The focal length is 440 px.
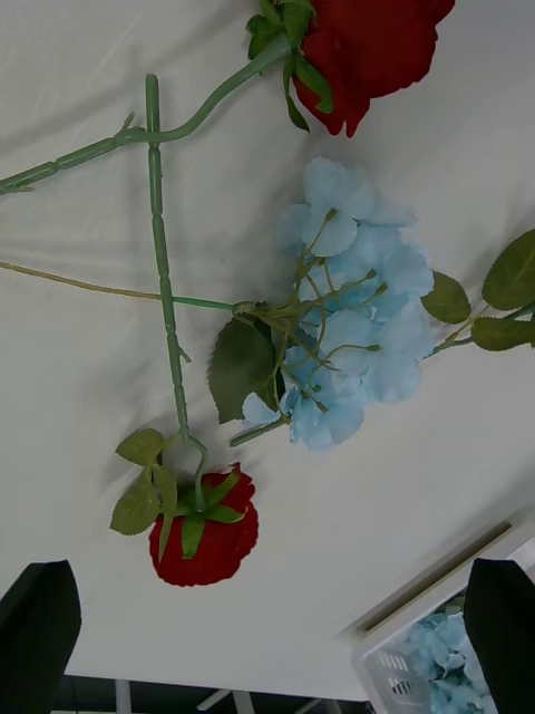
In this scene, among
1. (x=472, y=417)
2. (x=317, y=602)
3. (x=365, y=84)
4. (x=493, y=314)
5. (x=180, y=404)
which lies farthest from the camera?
(x=317, y=602)

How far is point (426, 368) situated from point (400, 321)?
16.6 centimetres

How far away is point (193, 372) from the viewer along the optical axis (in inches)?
12.24

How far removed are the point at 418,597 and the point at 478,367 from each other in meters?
0.431

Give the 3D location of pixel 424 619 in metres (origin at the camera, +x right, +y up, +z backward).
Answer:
(0.277, -0.445, -0.739)

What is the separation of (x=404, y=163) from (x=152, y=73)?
15.9cm

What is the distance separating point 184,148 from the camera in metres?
0.229

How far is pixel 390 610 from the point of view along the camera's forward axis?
705mm

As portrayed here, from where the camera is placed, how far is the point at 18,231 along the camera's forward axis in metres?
0.224

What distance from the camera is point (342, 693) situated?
879 mm

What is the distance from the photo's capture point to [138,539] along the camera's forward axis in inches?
15.47

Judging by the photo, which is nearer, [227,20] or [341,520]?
[227,20]

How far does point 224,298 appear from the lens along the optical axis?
11.29 inches

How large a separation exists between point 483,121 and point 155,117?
21.0 cm

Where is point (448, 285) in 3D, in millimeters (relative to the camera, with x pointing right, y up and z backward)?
(146, 58, -342)

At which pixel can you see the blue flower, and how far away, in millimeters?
[346,322], 253 millimeters

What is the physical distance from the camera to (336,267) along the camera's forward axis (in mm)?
246

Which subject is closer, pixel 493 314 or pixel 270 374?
pixel 270 374
